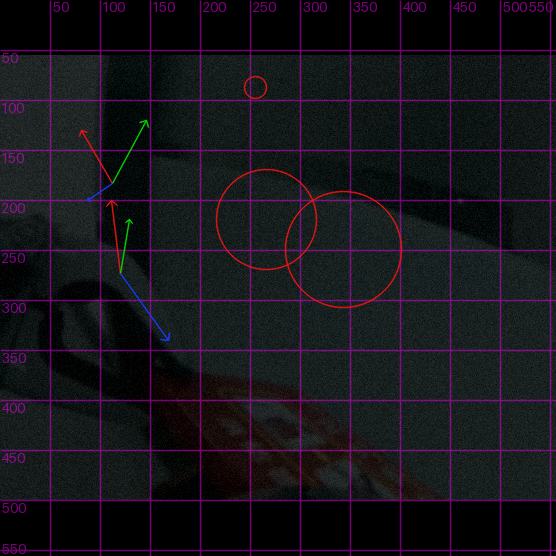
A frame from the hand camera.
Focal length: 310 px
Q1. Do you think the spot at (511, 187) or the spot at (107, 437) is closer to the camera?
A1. The spot at (511, 187) is closest.

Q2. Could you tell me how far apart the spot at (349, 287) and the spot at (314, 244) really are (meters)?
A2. Around 0.081 m.

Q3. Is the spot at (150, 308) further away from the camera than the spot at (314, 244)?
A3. No.

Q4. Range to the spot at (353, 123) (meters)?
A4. Maybe 0.376 m.

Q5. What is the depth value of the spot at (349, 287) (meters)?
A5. 0.409 m or so.

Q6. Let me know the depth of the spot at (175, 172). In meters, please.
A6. It's 0.689 m away.

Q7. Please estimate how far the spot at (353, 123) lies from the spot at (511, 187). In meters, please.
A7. About 0.204 m.

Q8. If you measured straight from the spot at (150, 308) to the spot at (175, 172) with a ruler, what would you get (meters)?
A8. That's roughly 0.601 m.

